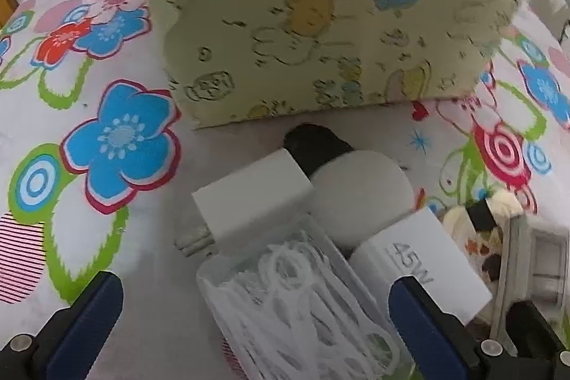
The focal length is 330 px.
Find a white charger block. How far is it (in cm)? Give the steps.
Pixel: (259, 197)
Opposite edges: (207, 226), (306, 176)
Span in the image = √((306 − 207)² + (226 − 176)²) = 111 px
Real span ≈ 4.5 cm
Distance = focal length × real span ÷ span in the image = 330 × 4.5 ÷ 111 = 13.4 cm
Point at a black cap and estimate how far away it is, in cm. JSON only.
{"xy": [312, 145], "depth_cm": 17.8}
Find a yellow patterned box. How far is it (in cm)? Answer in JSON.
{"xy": [289, 1], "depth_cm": 11.2}
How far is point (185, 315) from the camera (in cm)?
14.3
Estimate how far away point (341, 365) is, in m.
0.11
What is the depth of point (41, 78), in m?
0.22
